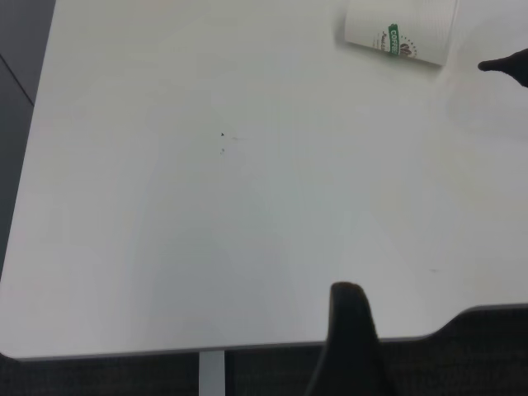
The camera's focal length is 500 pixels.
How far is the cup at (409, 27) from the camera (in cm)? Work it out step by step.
Real size ≈ 11.8 cm
Edge pixels: (345, 18), (449, 33)
Size in the image = √((449 - 345)² + (33 - 18)²) = 105 px
Distance = focal length · real size / size in the image = 500 · 11.8 / 105 = 56.2 cm
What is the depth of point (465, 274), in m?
0.503
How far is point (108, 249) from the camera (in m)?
0.517
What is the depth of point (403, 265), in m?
0.508
